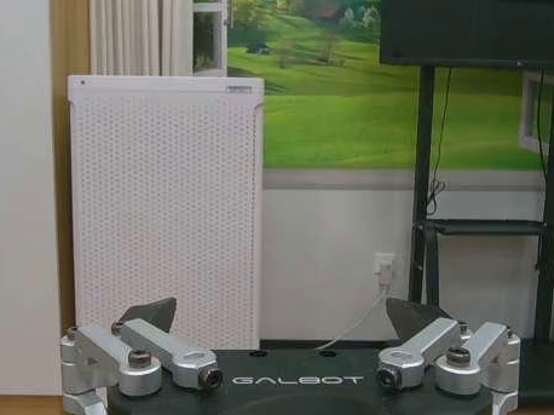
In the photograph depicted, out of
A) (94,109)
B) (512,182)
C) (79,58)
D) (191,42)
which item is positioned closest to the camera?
(94,109)

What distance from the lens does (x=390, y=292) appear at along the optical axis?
198.9cm

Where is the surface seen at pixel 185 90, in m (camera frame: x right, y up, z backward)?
(-0.261, 0.333, -1.339)

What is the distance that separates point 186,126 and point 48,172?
436 millimetres

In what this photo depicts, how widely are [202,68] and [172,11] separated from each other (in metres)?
0.244

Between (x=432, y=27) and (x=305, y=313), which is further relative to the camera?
(x=305, y=313)

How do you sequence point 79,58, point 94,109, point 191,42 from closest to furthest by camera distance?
point 94,109
point 79,58
point 191,42

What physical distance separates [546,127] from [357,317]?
107.0cm

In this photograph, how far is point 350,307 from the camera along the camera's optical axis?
2005 millimetres

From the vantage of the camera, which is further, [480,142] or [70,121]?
[480,142]

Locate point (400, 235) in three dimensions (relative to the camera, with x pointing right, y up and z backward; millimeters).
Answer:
(502, -114, -1964)

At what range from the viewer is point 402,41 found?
1594mm

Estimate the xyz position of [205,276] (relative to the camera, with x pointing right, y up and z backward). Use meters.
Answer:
(-0.216, -0.206, -1.417)

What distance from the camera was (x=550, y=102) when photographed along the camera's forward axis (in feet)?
6.219

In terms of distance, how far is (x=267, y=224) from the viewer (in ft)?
6.367

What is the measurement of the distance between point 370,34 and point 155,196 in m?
1.059

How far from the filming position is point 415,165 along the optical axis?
1820 millimetres

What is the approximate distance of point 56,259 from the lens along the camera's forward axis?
141.8cm

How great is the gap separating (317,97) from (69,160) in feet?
3.112

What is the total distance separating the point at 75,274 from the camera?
1404 mm

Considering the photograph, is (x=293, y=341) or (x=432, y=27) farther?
(x=293, y=341)

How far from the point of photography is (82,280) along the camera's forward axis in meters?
1.400

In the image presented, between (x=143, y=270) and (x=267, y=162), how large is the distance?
2.343ft
